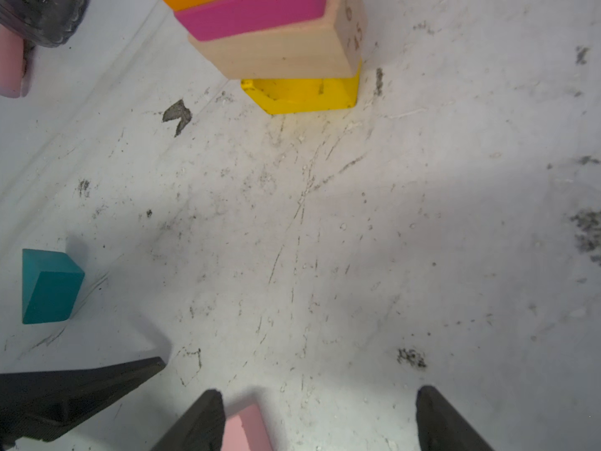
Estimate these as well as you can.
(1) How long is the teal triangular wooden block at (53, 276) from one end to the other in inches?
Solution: 2.1 in
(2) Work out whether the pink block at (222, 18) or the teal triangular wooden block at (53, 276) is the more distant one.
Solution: the teal triangular wooden block
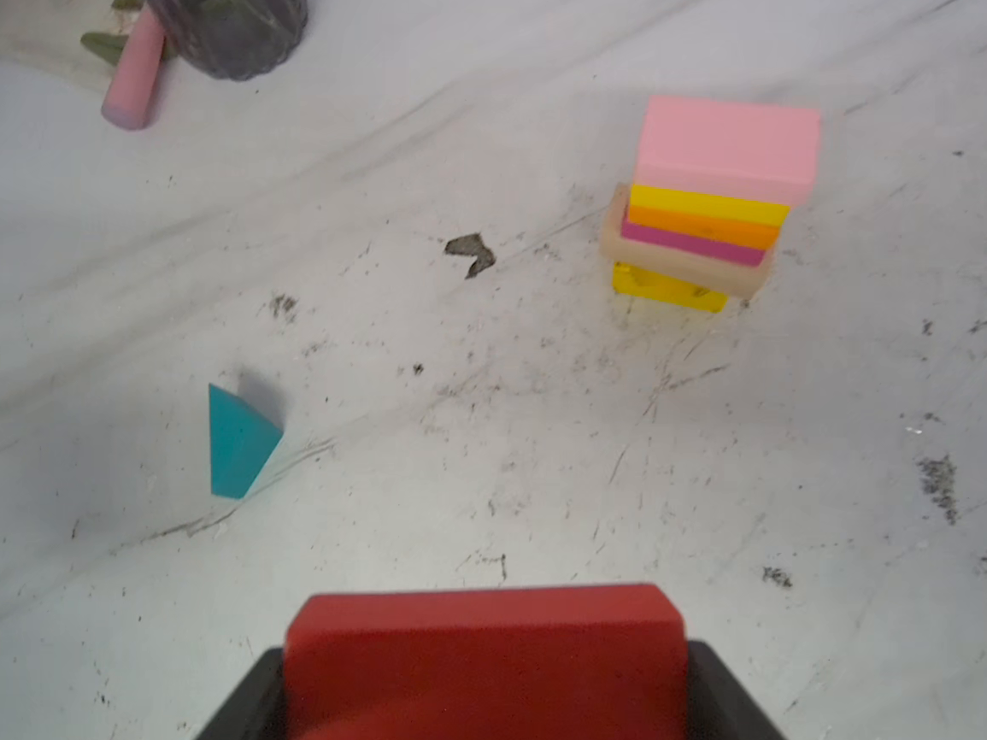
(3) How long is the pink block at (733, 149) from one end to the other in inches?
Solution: 2.3 in
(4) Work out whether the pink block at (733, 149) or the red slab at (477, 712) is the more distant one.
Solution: the pink block
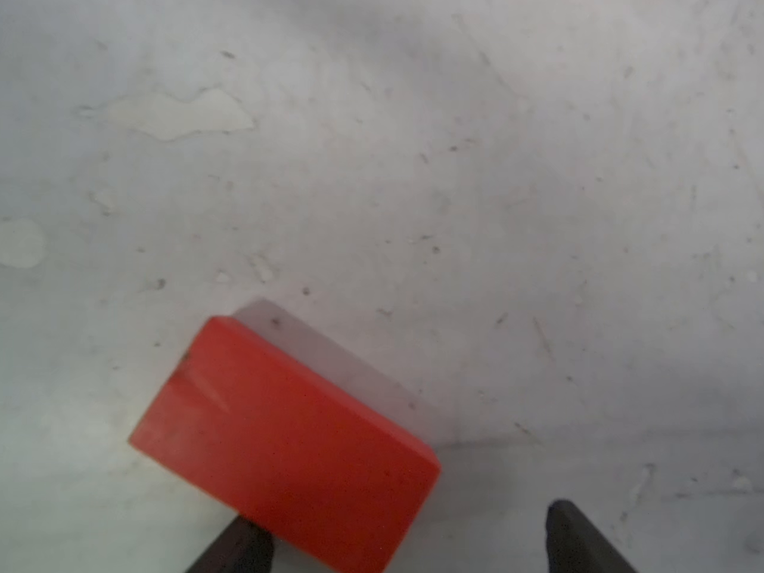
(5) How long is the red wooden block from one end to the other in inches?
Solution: 2.3 in
